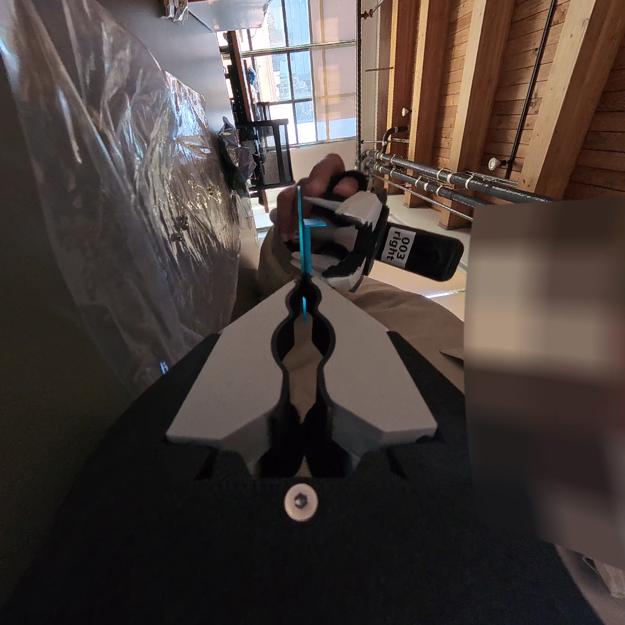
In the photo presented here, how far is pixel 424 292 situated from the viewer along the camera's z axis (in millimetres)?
2949

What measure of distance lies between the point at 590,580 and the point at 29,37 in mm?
378

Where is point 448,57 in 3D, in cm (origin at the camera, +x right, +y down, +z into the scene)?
(185.1, -348.0, 379.0)

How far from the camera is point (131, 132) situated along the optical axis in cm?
10.7

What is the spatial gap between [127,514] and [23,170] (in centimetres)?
8.0

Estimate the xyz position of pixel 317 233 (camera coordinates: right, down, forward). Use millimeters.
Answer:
(5, -77, 270)

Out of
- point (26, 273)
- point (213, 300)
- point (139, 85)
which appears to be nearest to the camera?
point (26, 273)

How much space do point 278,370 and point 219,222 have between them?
24.3 cm

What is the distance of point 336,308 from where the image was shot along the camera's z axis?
107 millimetres

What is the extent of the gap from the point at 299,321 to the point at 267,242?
144 mm

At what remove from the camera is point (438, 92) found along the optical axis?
160.12 inches

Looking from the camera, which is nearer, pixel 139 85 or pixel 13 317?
pixel 13 317

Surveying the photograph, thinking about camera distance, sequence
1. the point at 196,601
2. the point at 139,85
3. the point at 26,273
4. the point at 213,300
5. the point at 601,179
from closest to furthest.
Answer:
the point at 196,601
the point at 26,273
the point at 139,85
the point at 213,300
the point at 601,179

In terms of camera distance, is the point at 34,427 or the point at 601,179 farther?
the point at 601,179

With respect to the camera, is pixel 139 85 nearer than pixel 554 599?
No

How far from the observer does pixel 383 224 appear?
283 mm

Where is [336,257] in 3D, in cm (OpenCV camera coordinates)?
(2.3, -5.3, 26.7)

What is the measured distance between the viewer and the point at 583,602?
0.044 meters

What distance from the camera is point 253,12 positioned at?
0.341 metres

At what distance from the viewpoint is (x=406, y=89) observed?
4771mm

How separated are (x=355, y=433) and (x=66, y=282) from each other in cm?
8.3

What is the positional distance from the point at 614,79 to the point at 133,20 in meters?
3.450

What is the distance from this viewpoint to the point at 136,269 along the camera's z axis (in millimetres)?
94
